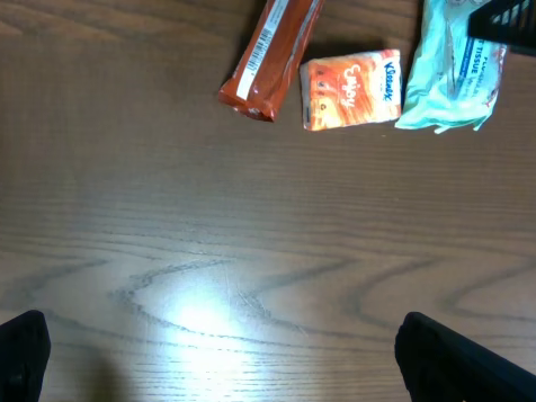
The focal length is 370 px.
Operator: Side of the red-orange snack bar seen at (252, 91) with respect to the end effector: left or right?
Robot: Should be right.
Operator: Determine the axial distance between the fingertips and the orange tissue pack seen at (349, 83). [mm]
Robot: Something like 219mm.
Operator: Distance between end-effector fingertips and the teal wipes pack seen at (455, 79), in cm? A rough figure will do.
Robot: 28cm from the fingertips.
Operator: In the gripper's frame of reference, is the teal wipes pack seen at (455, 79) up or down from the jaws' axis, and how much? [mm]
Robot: It's 36mm up in the gripper's frame.
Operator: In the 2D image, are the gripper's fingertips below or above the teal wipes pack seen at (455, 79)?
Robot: In the 2D image, the gripper's fingertips are below the teal wipes pack seen at (455, 79).
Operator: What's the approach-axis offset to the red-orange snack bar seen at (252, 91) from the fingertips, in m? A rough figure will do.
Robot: About 0.22m along the axis.
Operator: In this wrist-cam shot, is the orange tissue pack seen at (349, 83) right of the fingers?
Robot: yes
